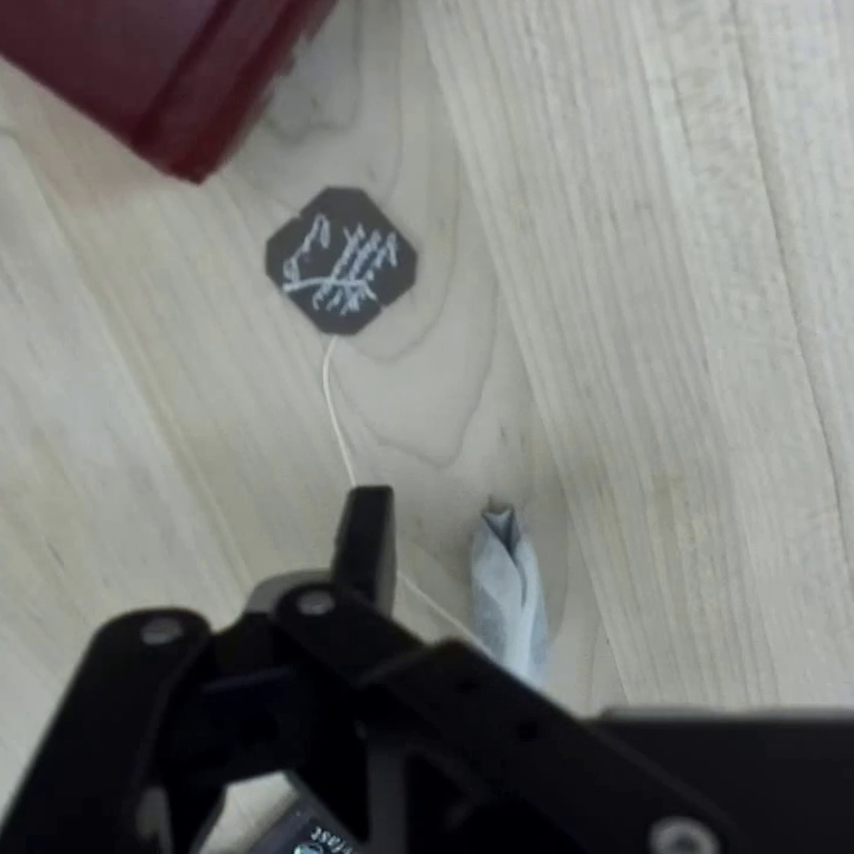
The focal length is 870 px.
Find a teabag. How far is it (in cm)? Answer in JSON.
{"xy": [512, 598], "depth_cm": 22.5}
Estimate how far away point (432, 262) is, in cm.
19.3
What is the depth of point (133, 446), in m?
0.20
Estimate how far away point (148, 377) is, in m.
0.20
